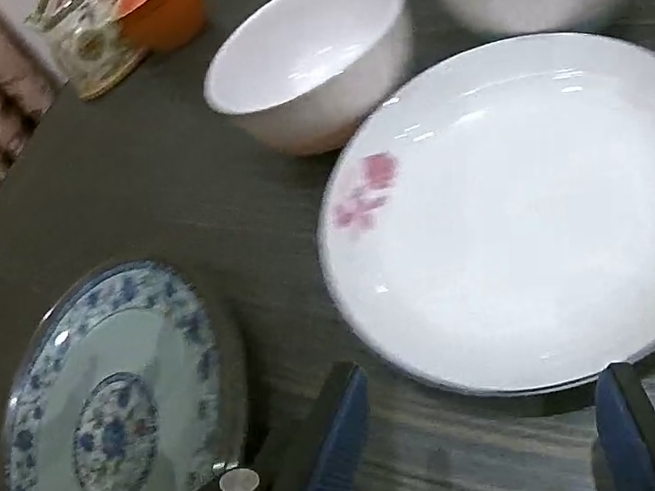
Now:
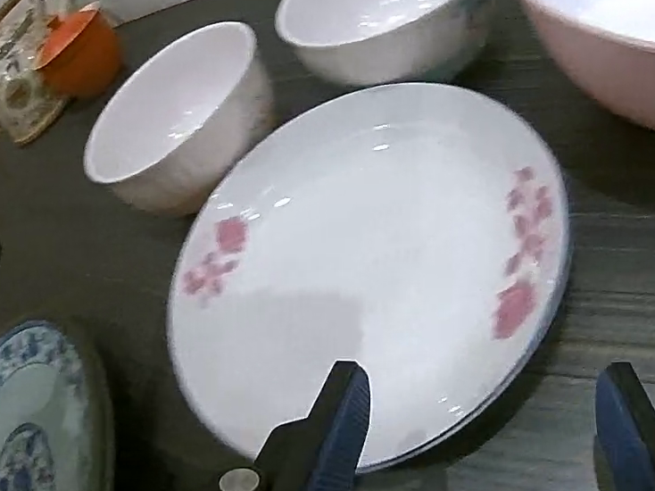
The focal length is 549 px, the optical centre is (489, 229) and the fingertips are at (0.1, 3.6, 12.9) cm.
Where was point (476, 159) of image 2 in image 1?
[635, 105]
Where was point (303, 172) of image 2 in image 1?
[459, 112]
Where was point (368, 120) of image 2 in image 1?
[525, 66]
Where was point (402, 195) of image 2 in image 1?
[562, 137]
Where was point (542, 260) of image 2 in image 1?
out of view
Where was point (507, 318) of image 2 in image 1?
out of view
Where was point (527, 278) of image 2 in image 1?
out of view
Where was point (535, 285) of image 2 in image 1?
out of view
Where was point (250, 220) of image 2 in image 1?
[400, 157]
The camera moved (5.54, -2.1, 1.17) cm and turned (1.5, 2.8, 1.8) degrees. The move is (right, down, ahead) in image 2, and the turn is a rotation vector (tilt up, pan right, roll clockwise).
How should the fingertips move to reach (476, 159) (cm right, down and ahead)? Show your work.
Same point in image 1: (635, 105)
Lens distortion: small
Without the rotation = (635, 105) rotated by (-1.5, -2.8, -1.8) degrees = (602, 117)
Parallax in x = 602 - 476 = 126 px
Pixels from centre = 602 - 489 = 113 px
Depth = (focal length * move right - pixels from centre * move ahead) / parallax = (549 * 5.54 - 113 * 1.17) / 126 = (3041.46 - 132.21) / 126 = 2909.25 / 126 = 23.1 cm
Right of the camera = (x - centre x) * depth / focal length = (476 - 489) * 23.1 / 549 = -0.5 cm
Down from the camera = (y - centre y) * depth / focal length = (159 - 229) * 23.1 / 549 = -2.9 cm
From the fingertips = (right, down, depth) - fingertips = (-0.5, -2.9, 23.1) - (0.1, 3.6, 12.9) = (-0.6, -6.5, 10.2) cm
Would closing now pinch that exact spot? no
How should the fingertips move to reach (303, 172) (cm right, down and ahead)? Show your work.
Same point in image 1: (459, 112)
Lens distortion: small
Without the rotation = (459, 112) rotated by (-1.5, -2.8, -1.8) degrees = (429, 128)
Parallax in x = 429 - 303 = 126 px
Pixels from centre = 429 - 489 = -60 px
Depth = (focal length * move right - pixels from centre * move ahead) / parallax = (549 * 5.54 - (-60) * 1.17) / 126 = (3041.46 - (-70.2)) / 126 = 3111.66 / 126 = 24.7 cm
Right of the camera ~ -8.8 cm
Down from the camera ~ -2.7 cm
From the fingertips = (right, down, depth) - fingertips = (-8.8, -2.7, 24.7) - (0.1, 3.6, 12.9) = (-8.9, -6.3, 11.8) cm
Would closing now pinch that exact spot? no
